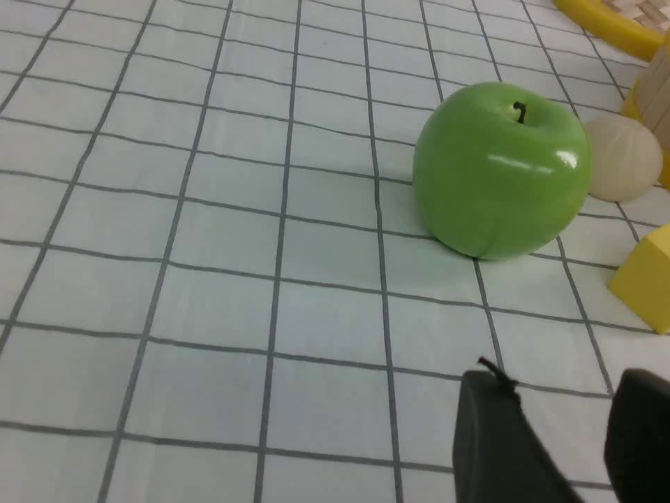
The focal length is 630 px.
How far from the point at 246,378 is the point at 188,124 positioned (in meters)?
0.15

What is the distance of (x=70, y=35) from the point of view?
1.168ft

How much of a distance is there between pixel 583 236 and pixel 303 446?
0.658ft

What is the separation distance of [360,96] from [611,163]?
0.14 meters

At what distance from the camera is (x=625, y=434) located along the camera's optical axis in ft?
0.35

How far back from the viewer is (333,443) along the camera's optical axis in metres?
0.21

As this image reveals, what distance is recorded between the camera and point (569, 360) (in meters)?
0.27

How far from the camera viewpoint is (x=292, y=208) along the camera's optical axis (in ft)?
0.97

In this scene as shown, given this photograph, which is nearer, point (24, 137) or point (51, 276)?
point (51, 276)

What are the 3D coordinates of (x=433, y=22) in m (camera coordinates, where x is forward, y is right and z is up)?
(0.480, 0.073, 0.172)

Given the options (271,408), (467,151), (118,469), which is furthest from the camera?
(467,151)

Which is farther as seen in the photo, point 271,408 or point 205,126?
point 205,126

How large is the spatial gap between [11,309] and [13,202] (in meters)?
0.06

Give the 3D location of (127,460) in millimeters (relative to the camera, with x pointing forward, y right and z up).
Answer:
(195, -65, -65)

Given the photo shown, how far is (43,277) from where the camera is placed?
237mm

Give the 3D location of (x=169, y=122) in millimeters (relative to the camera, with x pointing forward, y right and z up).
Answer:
(321, -85, 66)

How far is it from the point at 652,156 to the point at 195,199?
0.24 m

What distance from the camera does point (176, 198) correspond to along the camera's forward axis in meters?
0.28

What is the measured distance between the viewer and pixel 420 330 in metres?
0.26

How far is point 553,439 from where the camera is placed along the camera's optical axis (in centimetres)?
23.9

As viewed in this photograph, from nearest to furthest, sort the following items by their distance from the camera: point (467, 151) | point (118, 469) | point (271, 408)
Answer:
point (118, 469) → point (271, 408) → point (467, 151)

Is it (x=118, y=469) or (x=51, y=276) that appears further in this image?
(x=51, y=276)

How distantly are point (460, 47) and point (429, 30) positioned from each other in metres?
0.03
